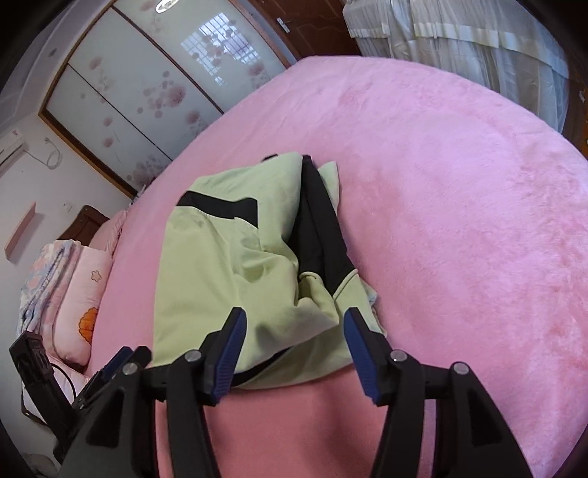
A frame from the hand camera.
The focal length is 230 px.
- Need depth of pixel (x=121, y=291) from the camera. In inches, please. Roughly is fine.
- 24 inches, roughly.
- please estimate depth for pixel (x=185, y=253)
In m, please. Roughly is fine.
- Maybe 0.28 meters.
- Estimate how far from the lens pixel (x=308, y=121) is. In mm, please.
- 408 millimeters or so.
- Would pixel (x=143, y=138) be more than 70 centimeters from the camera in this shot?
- yep
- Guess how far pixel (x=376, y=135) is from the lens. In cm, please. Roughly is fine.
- I'd say 27 centimeters.
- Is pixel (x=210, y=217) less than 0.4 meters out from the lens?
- yep
